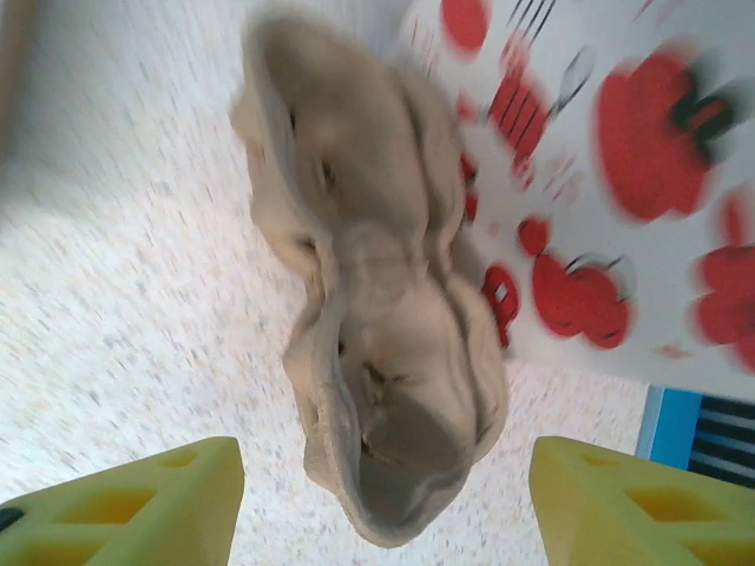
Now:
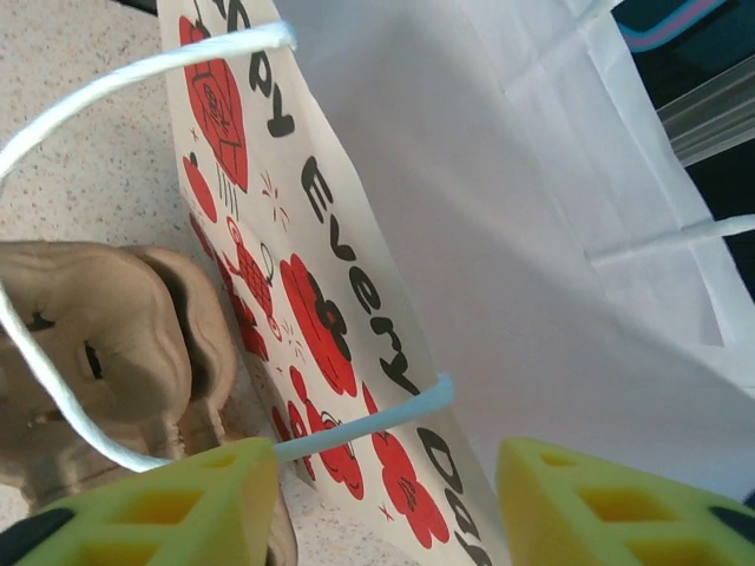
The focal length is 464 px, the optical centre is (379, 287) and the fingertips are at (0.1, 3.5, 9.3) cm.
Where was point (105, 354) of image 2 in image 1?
[342, 172]
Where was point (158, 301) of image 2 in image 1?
[405, 127]
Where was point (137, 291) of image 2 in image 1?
[388, 110]
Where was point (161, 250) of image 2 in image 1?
[407, 78]
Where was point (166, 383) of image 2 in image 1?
[412, 206]
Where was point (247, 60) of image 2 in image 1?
out of view
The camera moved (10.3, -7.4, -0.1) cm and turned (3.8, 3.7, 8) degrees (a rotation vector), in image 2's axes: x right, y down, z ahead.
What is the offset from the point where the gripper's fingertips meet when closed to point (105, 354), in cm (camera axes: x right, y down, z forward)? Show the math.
Same point in image 1: (342, 172)
Lens distortion: small
With the camera's turn undone = (342, 172) rotated by (-3.8, -3.7, -8) degrees = (299, 212)
Parallax in x = 299 − 105 = 194 px
Pixels from centre = 299 − 379 = -80 px
Depth = (focal length × move right − pixels from centre × move ahead) / parallax = (464 × 10.3 − (-80) × (-0.1)) / 194 = (4779.2 − 8) / 194 = 4771.2 / 194 = 24.6 cm
Right of the camera ≈ -14.7 cm
Down from the camera ≈ 3.6 cm
Offset = (right, down, depth) − fingertips = (-14.7, 3.6, 24.6) − (0.1, 3.5, 9.3) = (-14.8, 0.1, 15.3) cm
If I closed now, would that point be between the fingertips? no
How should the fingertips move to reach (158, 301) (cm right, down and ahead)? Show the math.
Same point in image 1: (405, 127)
Lens distortion: small
With the camera's turn undone = (405, 127) rotated by (-3.8, -3.7, -8) degrees = (355, 161)
Parallax in x = 355 − 158 = 197 px
Pixels from centre = 355 − 379 = -24 px
Depth = (focal length × move right − pixels from centre × move ahead) / parallax = (464 × 10.3 − (-24) × (-0.1)) / 197 = (4779.2 − 2.4) / 197 = 4776.8 / 197 = 24.2 cm
Right of the camera = (x − centre x) × depth / focal length = (158 − 379) × 24.2 / 464 = -11.5 cm
Down from the camera = (y − centre y) × depth / focal length = (301 − 287) × 24.2 / 464 = 0.7 cm
Offset = (right, down, depth) − fingertips = (-11.5, 0.7, 24.2) − (0.1, 3.5, 9.3) = (-11.6, -2.8, 14.9) cm
If I closed now, would that point be between the fingertips? no
